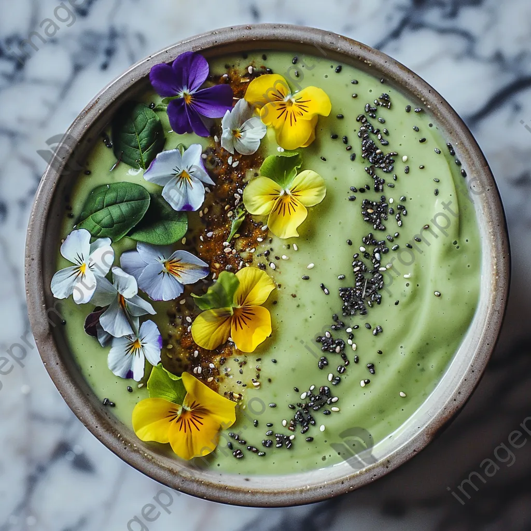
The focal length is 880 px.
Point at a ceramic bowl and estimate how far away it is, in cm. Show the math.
Pixel: (296, 481)
Edge pixels: (29, 269), (505, 288)
Size in pixels = √((505 − 29)² + (288 − 269)²) = 476 px
Actual size ≈ 15.3 cm
Distance = focal length × actual size ÷ size in pixels = 880 × 15.3 ÷ 476 = 28.3 cm
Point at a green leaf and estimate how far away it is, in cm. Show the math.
Pixel: (114, 209)
Edge pixels: (79, 228), (148, 192)
Size in pixels = √((148 − 79)² + (228 − 192)²) = 78 px
Actual size ≈ 2.5 cm
Distance = focal length × actual size ÷ size in pixels = 880 × 2.5 ÷ 78 = 28.2 cm
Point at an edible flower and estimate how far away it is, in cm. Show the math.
Pixel: (183, 415)
Edge pixels: (138, 402), (229, 425)
Size in pixels = √((229 − 138)² + (425 − 402)²) = 94 px
Actual size ≈ 3.1 cm
Distance = focal length × actual size ÷ size in pixels = 880 × 3.1 ÷ 94 = 29.0 cm
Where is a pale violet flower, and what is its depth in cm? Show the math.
Pixel: (162, 270)
Edge pixels: (120, 263), (205, 277)
Size in pixels = √((205 − 120)² + (277 − 263)²) = 86 px
Actual size ≈ 2.8 cm
Distance = focal length × actual size ÷ size in pixels = 880 × 2.8 ÷ 86 = 28.7 cm
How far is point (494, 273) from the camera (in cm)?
27.6
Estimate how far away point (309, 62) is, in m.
0.287
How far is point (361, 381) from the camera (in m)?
0.288
